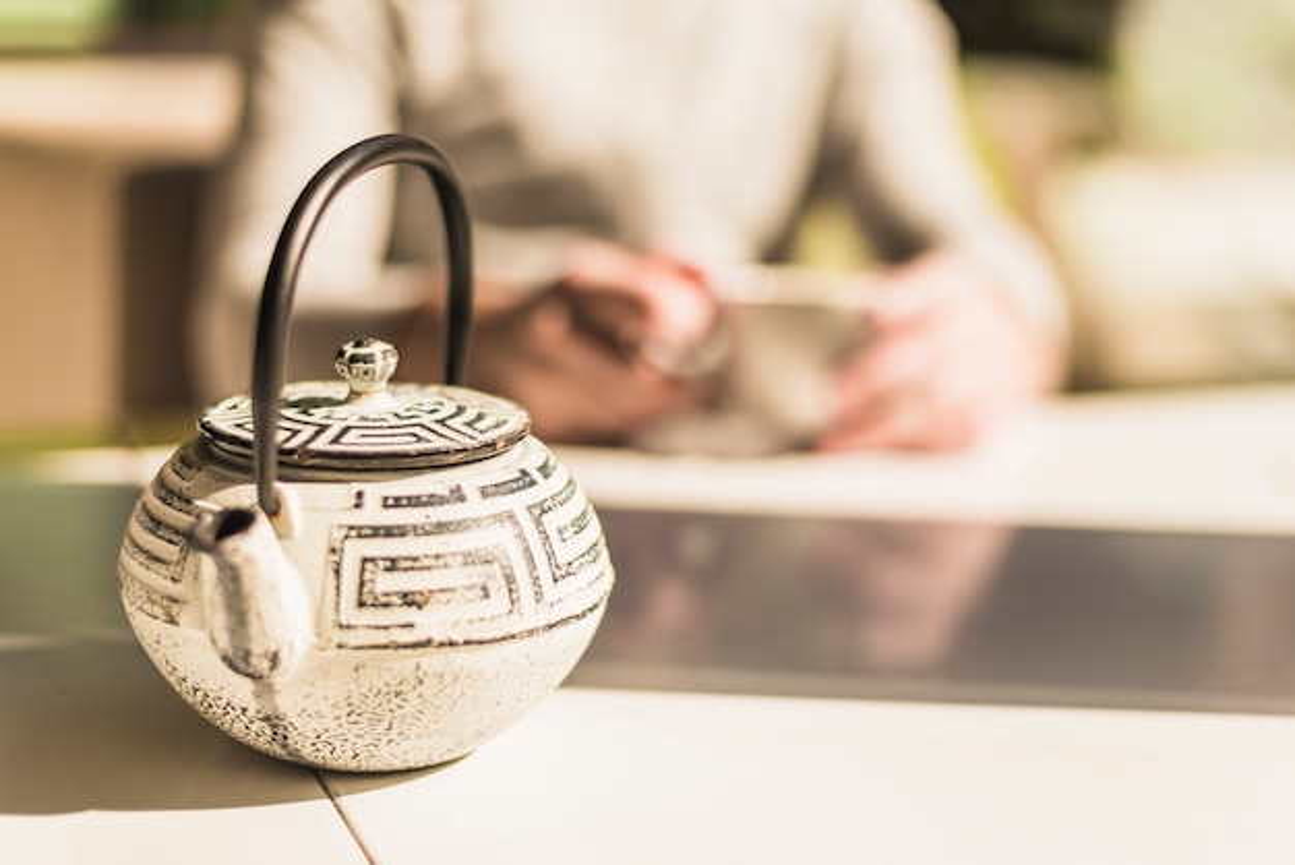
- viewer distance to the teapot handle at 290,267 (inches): 24.1
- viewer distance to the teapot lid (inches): 25.5
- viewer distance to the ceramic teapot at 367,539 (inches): 24.4
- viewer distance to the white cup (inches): 44.3
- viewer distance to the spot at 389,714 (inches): 25.1
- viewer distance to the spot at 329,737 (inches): 25.4
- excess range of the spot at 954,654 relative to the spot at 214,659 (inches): 7.2
